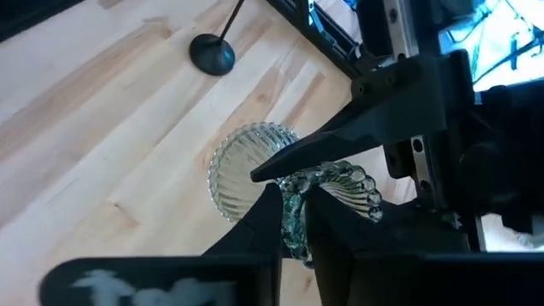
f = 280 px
Question: Which is nearest the camera out of the spot at pixel (167, 131) and the spot at pixel (375, 10)?
A: the spot at pixel (167, 131)
B: the spot at pixel (375, 10)
Answer: B

Question: I need to know which is nearer the camera, the spot at pixel (49, 60) or the spot at pixel (278, 109).
A: the spot at pixel (49, 60)
B: the spot at pixel (278, 109)
Answer: A

Question: Is the spot at pixel (506, 124) further away from the camera than the spot at pixel (303, 13)?
A: Yes
B: No
Answer: B

Question: Tell me how far into the scene the spot at pixel (197, 217) sits, measured from the camera.
A: 32.8 cm
B: 58.7 cm
C: 18.4 cm
D: 10.3 cm
Answer: A

Question: If you measured straight from the spot at pixel (303, 13) to the spot at pixel (49, 60) with a ruler, what would you get?
A: 80.6 cm
B: 18.2 cm
C: 38.3 cm
Answer: C

